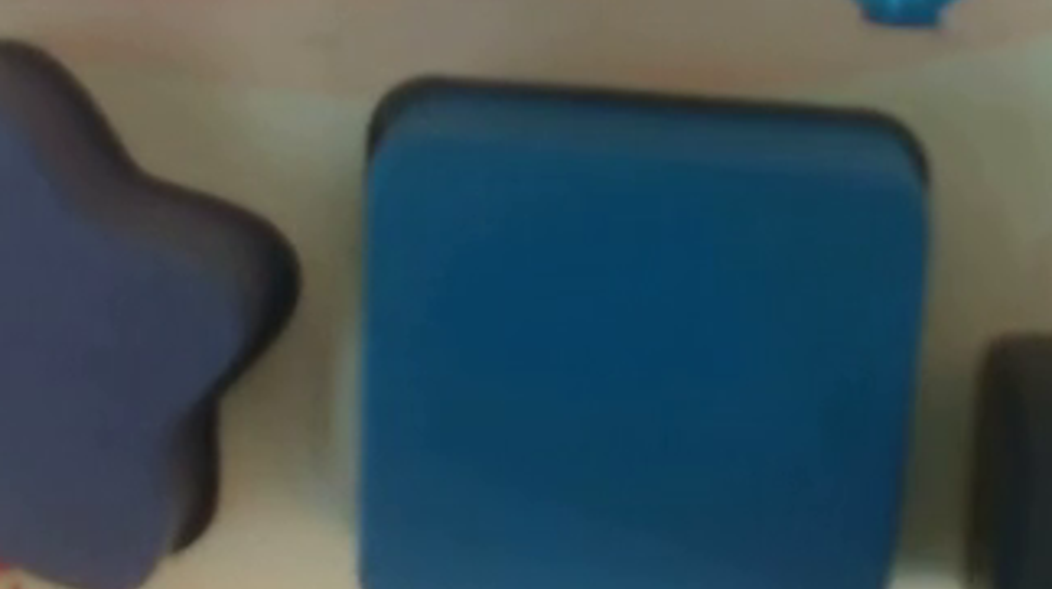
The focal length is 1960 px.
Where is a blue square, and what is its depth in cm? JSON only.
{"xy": [649, 362], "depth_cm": 11.8}
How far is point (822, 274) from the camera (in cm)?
11.6
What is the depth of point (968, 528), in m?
0.124
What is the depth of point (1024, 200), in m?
0.121
